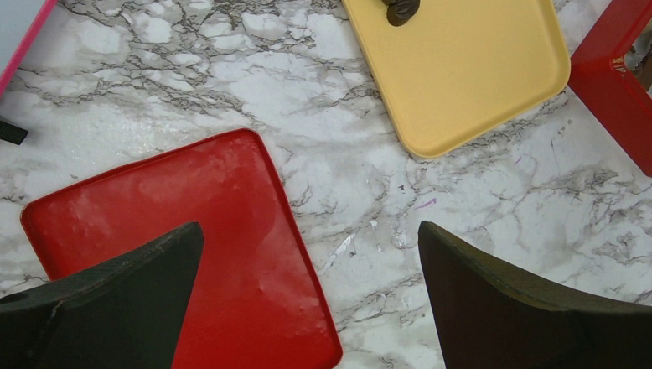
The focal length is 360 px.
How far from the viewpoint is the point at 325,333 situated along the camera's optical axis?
36.1 cm

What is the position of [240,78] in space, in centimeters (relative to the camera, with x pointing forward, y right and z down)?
(32.5, -7.6, -9.5)

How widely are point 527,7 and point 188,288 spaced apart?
0.44 metres

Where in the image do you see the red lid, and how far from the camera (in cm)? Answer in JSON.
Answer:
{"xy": [178, 213], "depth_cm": 31.9}

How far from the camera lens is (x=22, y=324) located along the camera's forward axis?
2.37 inches

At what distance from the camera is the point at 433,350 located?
1.305 feet

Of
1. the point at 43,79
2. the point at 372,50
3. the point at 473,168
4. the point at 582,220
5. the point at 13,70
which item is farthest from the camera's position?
the point at 582,220

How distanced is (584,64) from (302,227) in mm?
349

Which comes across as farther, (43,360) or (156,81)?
(156,81)

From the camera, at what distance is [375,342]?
1.245 feet

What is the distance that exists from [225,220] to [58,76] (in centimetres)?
17.7

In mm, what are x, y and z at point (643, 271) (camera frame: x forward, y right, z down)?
(467, 413, 113)

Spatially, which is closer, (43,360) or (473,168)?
(43,360)

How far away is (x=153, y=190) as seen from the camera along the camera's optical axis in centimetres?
31.3

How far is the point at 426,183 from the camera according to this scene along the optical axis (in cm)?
37.9

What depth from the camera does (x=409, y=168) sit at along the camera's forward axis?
0.37 metres

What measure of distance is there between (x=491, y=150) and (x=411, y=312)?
196 millimetres

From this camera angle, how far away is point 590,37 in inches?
15.97
